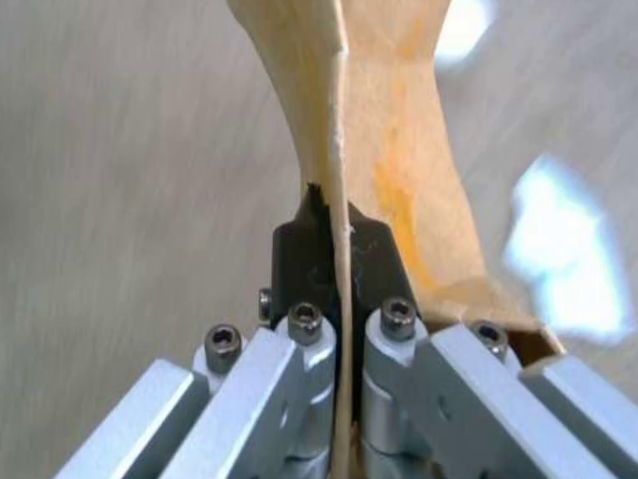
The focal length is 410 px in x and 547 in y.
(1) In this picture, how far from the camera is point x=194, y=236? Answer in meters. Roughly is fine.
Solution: 0.28 m
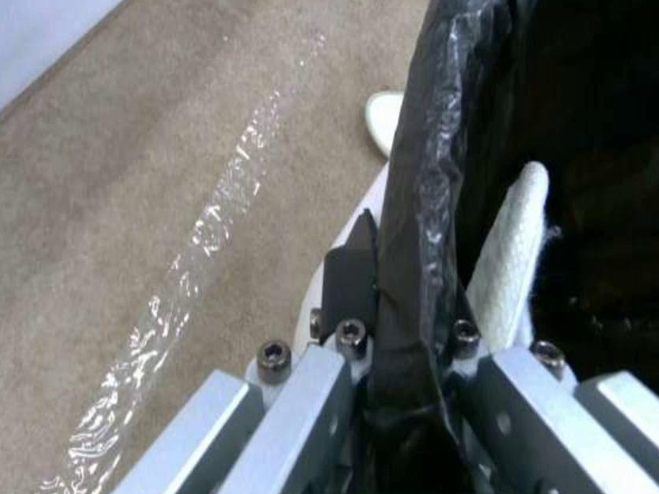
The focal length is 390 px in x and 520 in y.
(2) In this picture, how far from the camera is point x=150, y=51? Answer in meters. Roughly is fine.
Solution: 0.55 m
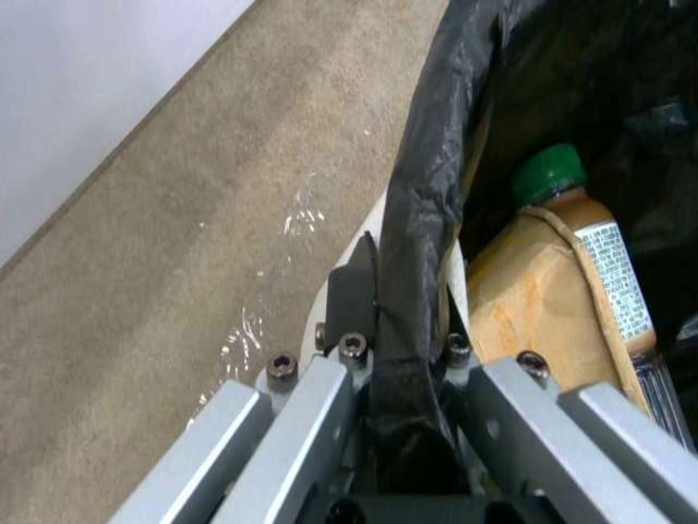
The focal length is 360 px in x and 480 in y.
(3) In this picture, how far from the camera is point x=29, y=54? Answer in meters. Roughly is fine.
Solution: 0.28 m
